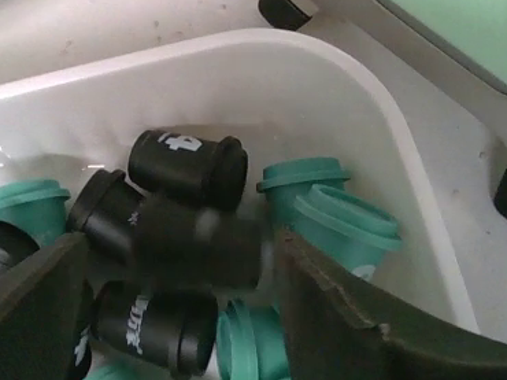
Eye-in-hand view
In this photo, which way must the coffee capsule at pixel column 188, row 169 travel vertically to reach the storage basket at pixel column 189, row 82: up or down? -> up
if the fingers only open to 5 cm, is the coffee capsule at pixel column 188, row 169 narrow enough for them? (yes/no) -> yes
